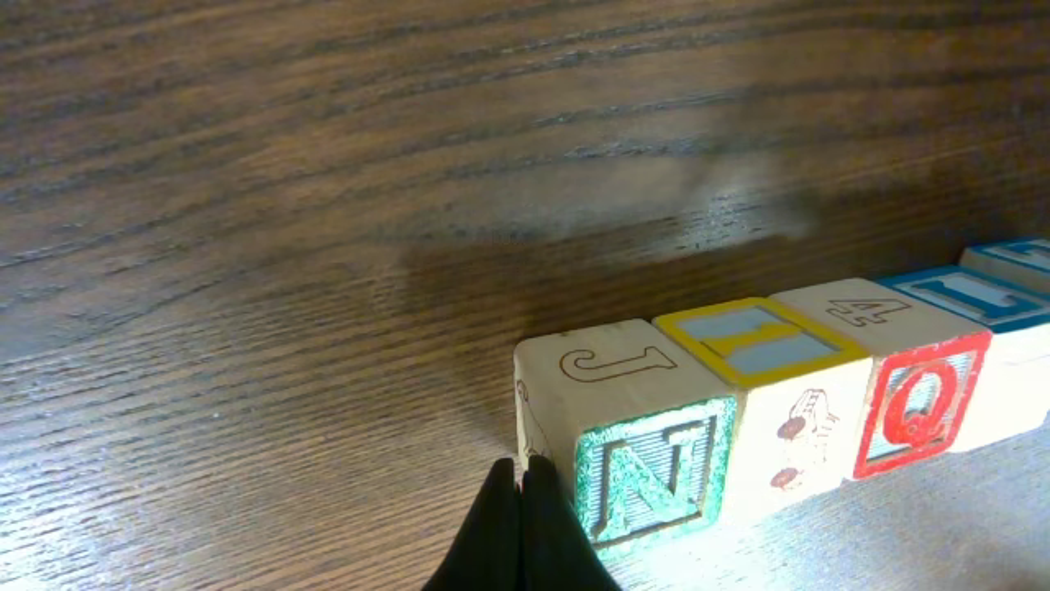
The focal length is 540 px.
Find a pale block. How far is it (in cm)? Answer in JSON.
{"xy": [796, 368], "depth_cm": 9.5}
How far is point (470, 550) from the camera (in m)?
0.064
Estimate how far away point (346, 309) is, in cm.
9.3
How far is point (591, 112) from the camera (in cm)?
9.4
